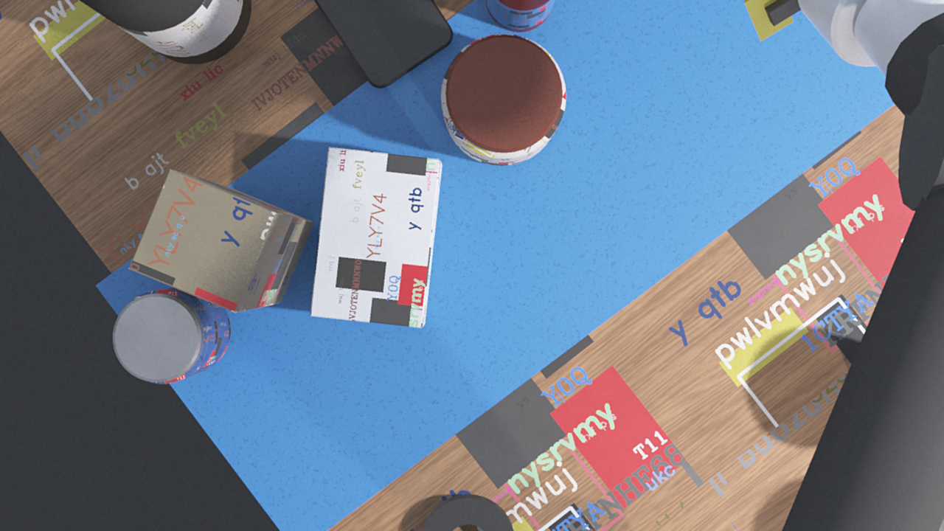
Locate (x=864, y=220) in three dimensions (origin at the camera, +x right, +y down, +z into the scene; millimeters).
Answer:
(297, -34, 1099)

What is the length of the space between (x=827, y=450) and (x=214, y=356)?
53.1cm

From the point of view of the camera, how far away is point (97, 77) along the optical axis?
109.9cm

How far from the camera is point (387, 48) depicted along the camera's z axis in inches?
42.88

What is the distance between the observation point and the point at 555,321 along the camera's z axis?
1.098m

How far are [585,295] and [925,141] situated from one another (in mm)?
424

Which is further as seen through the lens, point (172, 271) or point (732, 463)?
point (732, 463)

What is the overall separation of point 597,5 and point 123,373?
1.082m

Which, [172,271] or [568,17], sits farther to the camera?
[568,17]

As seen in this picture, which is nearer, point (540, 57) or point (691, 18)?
point (540, 57)

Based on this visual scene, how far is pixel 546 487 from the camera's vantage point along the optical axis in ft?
3.608

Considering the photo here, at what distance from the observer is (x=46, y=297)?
1956 mm

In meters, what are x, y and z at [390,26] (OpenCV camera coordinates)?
(-0.061, -0.179, 1.089)

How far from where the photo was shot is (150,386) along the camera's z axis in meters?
1.956

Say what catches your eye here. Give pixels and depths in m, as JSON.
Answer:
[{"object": "jar", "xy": [503, 99], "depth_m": 0.996}]

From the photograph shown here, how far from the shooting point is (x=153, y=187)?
109.9cm

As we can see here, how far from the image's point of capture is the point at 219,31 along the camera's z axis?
3.371ft

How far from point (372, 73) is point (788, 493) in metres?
0.446
